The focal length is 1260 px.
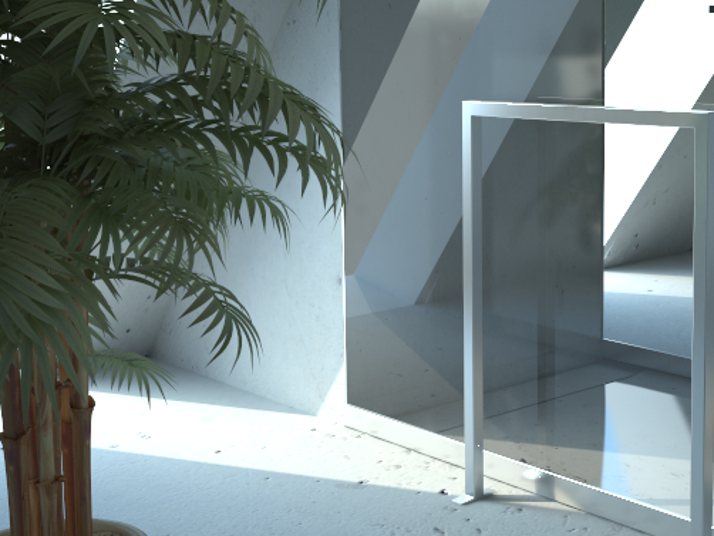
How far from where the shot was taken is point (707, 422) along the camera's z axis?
2233mm

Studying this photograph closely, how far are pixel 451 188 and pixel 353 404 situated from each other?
2.29 feet

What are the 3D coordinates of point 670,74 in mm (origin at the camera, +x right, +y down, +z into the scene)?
(594, -366, 2337)

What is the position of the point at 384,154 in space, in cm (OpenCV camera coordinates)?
(7, -28, 304)

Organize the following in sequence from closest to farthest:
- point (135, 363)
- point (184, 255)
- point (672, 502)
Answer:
point (135, 363) < point (672, 502) < point (184, 255)

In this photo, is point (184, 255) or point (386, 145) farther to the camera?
point (184, 255)

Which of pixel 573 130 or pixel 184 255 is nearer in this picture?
pixel 573 130

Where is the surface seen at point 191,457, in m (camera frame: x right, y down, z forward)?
(-0.39, 0.45, 3.11)

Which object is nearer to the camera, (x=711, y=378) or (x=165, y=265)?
(x=165, y=265)

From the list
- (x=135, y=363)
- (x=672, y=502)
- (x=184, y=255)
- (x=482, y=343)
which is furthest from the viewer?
(x=184, y=255)

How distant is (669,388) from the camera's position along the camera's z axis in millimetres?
2443

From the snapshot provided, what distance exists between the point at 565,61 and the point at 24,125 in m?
1.25

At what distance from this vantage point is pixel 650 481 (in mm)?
2513

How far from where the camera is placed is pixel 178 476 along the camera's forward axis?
9.75 ft

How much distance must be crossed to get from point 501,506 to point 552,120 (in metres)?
0.85

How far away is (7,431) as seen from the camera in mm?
1821

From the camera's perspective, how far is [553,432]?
8.89ft

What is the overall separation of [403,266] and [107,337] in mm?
1239

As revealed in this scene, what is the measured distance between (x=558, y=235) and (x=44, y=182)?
135 centimetres

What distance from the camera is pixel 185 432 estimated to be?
3296mm

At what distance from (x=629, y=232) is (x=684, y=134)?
0.79 ft

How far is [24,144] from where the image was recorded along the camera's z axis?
5.68 ft

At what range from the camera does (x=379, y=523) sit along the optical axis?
8.67 ft
